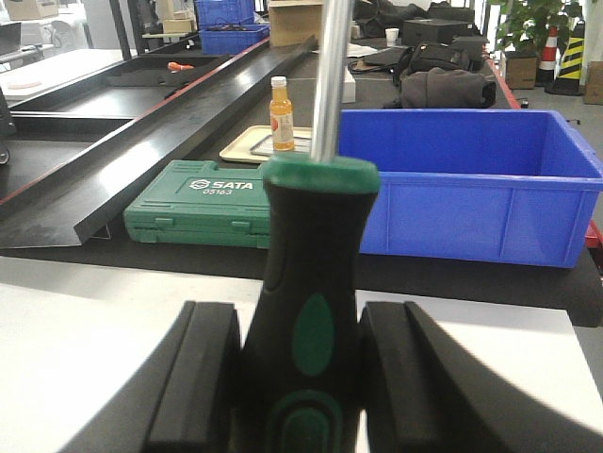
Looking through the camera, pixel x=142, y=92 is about 249.2 cm away.
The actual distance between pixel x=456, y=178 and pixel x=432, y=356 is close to 69.2 cm.
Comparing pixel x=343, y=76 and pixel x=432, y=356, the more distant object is pixel x=343, y=76.
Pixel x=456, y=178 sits 74.3 cm from the camera.
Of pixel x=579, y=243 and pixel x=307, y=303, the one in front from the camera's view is pixel x=307, y=303.
